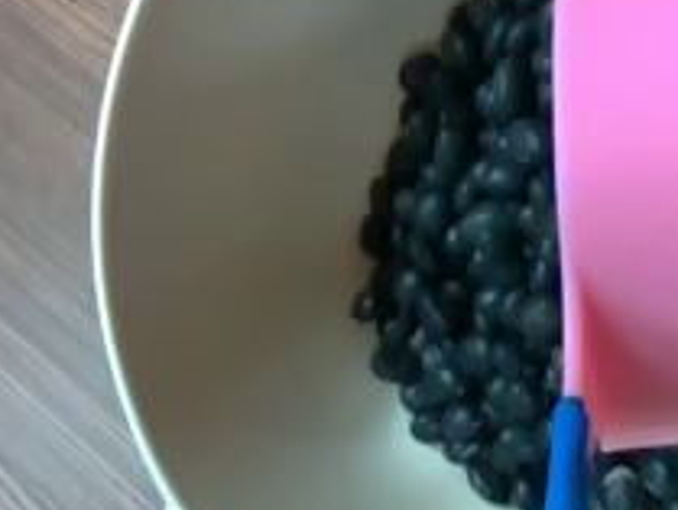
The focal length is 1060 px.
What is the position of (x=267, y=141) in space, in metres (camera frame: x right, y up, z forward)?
(-0.013, 0.022, 0.223)

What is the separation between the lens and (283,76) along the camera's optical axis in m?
0.221

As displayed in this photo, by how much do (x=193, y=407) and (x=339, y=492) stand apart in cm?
3.3

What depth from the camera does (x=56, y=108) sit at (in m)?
0.356

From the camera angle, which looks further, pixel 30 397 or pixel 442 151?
pixel 30 397

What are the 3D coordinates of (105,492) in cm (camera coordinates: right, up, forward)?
(-6.8, -7.3, 33.6)

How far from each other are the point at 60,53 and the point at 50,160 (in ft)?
0.107

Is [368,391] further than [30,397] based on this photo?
No

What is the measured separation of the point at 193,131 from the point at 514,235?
0.063m

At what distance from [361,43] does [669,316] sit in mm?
124

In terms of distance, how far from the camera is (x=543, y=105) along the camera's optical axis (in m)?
0.204

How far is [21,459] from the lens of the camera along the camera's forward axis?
35.5cm

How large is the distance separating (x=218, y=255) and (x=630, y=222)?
11.5cm

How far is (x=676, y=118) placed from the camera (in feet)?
0.381

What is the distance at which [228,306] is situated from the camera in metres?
0.218

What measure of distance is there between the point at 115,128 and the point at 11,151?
17.2cm

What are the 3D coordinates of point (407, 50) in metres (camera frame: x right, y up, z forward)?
(0.016, 0.043, 0.232)

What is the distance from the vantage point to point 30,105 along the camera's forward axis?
1.185 feet

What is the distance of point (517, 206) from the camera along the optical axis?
20.6cm

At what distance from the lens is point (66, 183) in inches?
13.84
